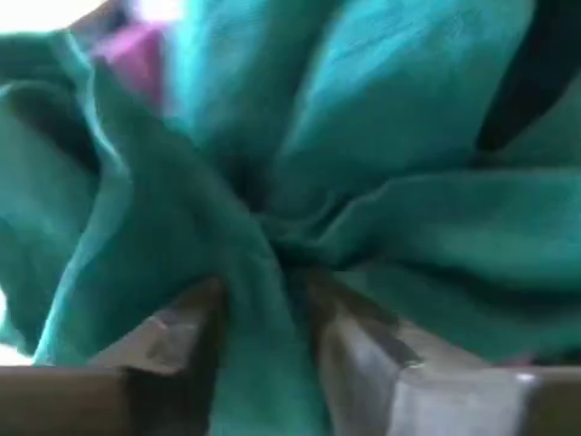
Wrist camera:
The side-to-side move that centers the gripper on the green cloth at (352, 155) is 22 mm right.
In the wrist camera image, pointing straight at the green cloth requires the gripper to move up.
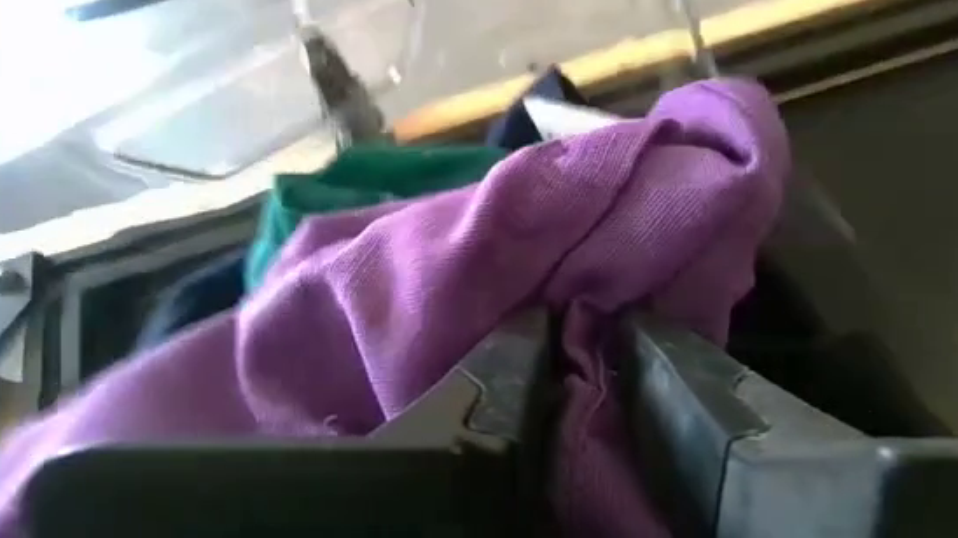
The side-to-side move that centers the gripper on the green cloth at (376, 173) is 56 mm left.
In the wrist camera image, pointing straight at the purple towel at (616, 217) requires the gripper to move up.
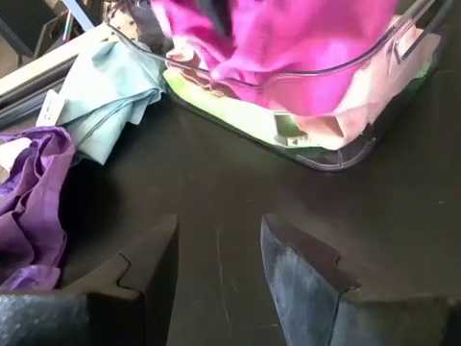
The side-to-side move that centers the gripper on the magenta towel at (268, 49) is 34 mm right.
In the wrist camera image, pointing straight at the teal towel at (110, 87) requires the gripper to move up.
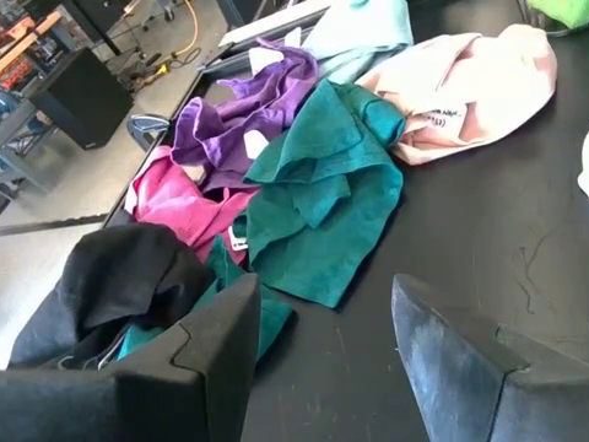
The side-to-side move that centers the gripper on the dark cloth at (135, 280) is 138 mm left.
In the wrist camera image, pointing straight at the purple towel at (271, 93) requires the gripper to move up.
